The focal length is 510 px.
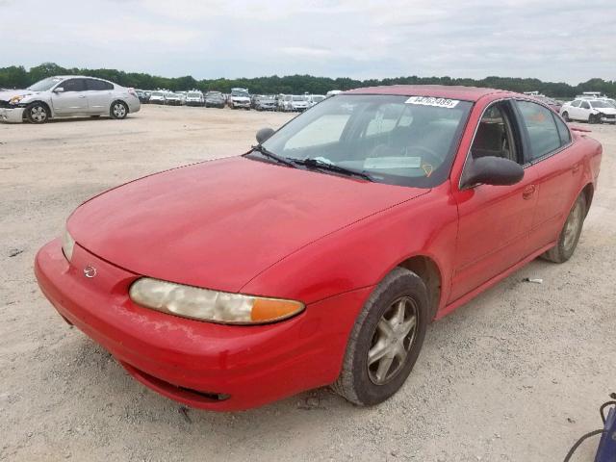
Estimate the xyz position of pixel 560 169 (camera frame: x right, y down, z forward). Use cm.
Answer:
(189, -46, 382)

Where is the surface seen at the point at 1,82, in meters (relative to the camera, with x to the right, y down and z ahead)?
(-33.60, -16.30, 56.00)

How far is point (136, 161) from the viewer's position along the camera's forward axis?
937 cm

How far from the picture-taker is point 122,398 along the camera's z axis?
8.18ft

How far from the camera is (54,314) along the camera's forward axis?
129 inches

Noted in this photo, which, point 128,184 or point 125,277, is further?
point 128,184

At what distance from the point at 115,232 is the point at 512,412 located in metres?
2.09

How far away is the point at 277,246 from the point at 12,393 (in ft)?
5.16

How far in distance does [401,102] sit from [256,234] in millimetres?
1712

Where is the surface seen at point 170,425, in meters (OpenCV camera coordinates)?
(-0.63, 0.89, 2.33)

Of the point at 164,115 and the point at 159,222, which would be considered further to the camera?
the point at 164,115

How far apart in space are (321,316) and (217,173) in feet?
4.59

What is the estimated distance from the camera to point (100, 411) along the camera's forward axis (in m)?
2.40

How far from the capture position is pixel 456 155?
9.48 ft

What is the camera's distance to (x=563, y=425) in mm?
2410

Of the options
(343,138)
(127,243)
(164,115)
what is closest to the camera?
(127,243)

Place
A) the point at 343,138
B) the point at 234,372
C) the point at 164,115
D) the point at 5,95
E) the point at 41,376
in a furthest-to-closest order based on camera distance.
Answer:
the point at 164,115 → the point at 5,95 → the point at 343,138 → the point at 41,376 → the point at 234,372

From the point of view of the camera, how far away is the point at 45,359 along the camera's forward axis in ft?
9.18

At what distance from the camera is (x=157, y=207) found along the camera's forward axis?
256cm

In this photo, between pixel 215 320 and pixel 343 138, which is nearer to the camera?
pixel 215 320

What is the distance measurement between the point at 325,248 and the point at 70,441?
1.38m

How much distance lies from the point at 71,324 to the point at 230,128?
16.2 m

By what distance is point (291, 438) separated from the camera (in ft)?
7.51
